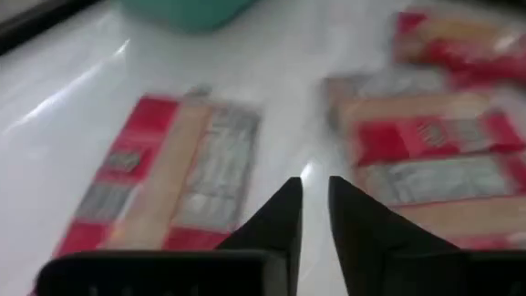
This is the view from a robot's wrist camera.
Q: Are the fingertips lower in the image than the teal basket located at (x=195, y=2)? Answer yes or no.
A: yes
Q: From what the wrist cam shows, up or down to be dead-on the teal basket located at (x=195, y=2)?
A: up
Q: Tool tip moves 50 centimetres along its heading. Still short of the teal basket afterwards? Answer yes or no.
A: no
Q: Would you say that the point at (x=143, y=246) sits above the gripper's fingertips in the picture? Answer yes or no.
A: no
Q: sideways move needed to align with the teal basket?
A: left: 10.1 centimetres
